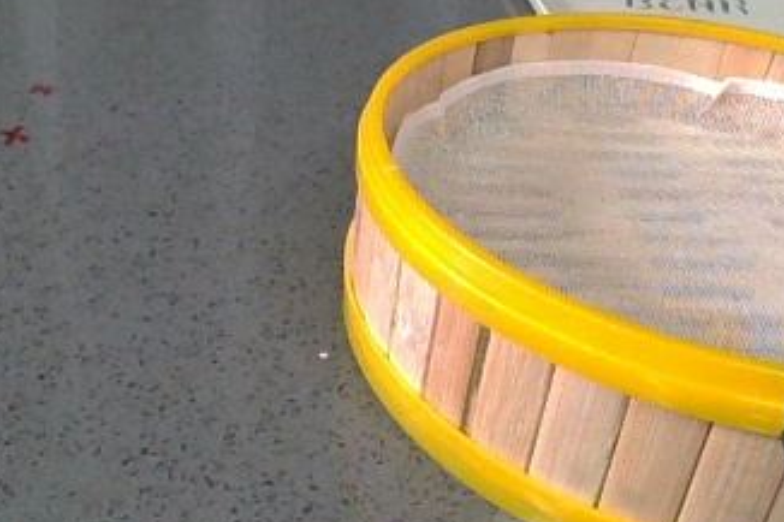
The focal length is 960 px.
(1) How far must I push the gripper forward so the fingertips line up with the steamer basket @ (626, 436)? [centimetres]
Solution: Looks like 8.6 cm.
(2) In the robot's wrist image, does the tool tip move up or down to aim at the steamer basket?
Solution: Looks like down.
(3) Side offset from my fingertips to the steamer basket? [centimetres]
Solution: 6.7 cm right.
